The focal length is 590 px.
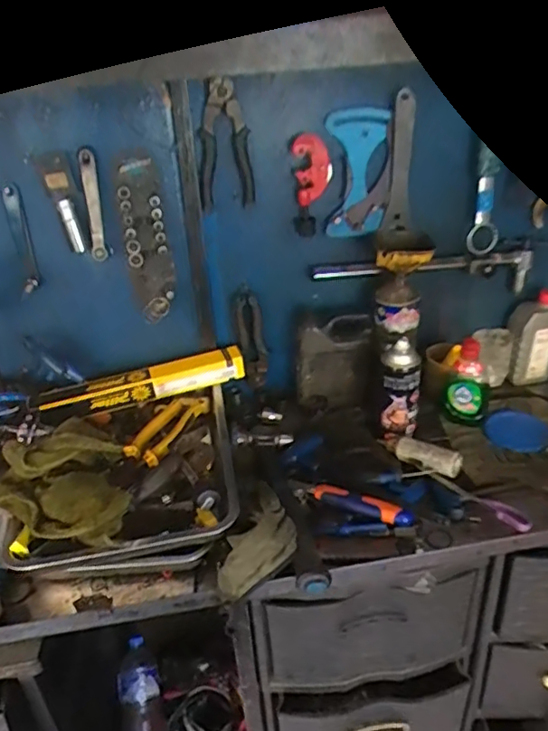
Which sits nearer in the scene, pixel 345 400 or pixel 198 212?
pixel 198 212

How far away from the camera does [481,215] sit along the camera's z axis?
3.177 ft

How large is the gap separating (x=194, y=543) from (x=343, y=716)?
0.39 metres

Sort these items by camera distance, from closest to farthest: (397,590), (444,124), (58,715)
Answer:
(397,590)
(444,124)
(58,715)

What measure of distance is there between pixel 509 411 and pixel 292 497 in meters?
0.43

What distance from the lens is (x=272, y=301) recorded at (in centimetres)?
99.2

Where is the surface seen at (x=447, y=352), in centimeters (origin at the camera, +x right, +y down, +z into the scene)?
(31.6, -2.4, 107.0)

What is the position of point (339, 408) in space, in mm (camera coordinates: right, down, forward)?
(120, 78, 1071)

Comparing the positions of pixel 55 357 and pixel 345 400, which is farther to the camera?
pixel 345 400

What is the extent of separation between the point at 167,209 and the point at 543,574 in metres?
0.76

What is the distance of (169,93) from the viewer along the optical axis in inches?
31.48

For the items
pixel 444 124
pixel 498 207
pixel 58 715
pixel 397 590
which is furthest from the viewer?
pixel 58 715

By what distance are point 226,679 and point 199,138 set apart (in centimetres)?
115.3

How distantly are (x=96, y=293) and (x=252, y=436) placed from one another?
336 mm

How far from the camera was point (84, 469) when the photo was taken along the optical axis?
81.9 centimetres

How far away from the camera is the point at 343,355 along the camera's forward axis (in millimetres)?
1018

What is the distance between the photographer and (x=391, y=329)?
38.81 inches

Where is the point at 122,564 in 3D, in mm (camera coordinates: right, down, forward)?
(-191, 251, 739)

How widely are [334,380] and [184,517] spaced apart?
1.275 ft

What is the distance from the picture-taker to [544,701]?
988mm

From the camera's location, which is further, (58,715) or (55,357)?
(58,715)

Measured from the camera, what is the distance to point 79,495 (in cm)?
72.7

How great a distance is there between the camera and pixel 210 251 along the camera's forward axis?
3.080ft
